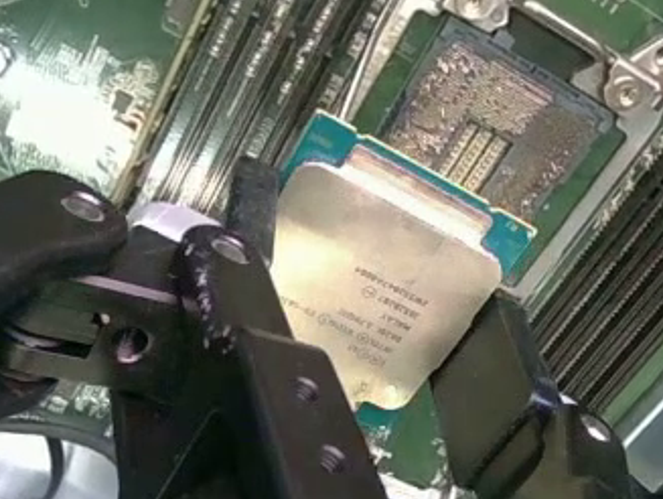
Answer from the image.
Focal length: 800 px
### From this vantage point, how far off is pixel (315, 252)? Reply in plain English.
The camera is separated from pixel (315, 252) by 14.1 centimeters.

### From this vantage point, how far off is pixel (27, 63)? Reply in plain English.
The camera is separated from pixel (27, 63) by 21.1 centimeters.

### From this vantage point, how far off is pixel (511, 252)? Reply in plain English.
The camera is separated from pixel (511, 252) by 14.5 centimeters.

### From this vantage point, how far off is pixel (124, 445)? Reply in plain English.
The camera is separated from pixel (124, 445) by 10.3 centimeters.

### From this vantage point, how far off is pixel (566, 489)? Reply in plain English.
The camera is separated from pixel (566, 489) by 10.1 centimeters.

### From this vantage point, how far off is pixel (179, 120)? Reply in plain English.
The camera is separated from pixel (179, 120) by 21.5 centimeters.

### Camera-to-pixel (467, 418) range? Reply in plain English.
Relative to the camera, pixel (467, 418) sits at a depth of 13.7 centimeters.

